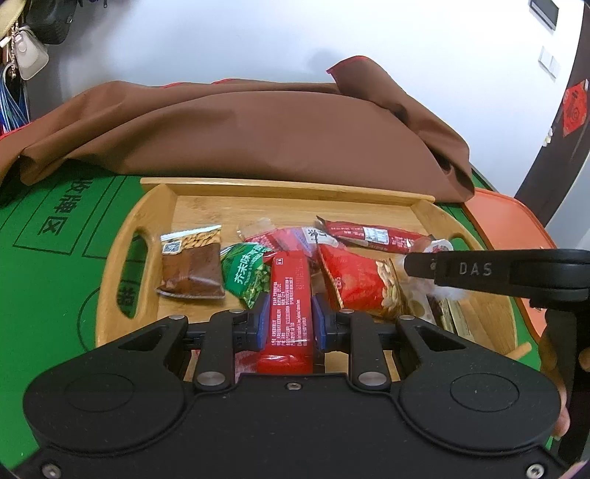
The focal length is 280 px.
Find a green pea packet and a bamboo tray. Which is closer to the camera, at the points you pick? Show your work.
Green pea packet: at (246, 276), depth: about 19.3 cm
Bamboo tray: at (175, 203), depth: about 26.6 cm
Depths: 19.3 < 26.6
Answer: green pea packet
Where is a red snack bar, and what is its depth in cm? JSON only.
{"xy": [384, 238], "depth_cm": 26.7}
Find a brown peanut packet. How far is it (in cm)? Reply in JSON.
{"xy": [191, 266], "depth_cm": 19.3}
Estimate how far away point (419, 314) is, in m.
0.204
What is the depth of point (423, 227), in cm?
32.5
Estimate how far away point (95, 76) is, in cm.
60.6
